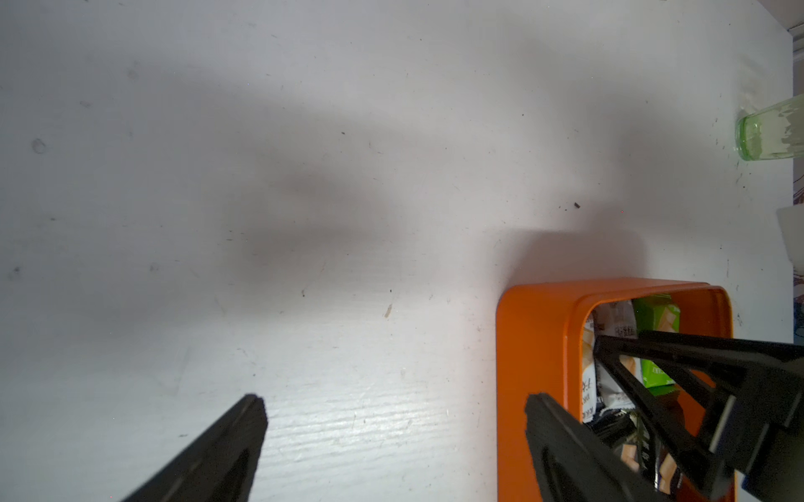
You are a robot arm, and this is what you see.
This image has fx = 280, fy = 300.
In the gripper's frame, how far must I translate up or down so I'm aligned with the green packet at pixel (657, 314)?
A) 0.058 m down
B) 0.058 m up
A
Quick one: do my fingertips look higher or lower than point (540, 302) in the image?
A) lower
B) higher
A
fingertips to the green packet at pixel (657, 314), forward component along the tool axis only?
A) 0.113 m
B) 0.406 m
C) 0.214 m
A
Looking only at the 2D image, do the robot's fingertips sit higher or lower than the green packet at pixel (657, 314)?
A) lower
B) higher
A
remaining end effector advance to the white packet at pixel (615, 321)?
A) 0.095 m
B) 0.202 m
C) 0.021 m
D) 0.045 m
A
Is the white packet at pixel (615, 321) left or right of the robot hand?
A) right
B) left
A
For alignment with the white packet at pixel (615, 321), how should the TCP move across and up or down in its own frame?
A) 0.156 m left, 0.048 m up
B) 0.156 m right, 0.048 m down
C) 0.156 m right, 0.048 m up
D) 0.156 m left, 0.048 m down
B
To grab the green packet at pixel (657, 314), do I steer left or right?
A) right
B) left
A
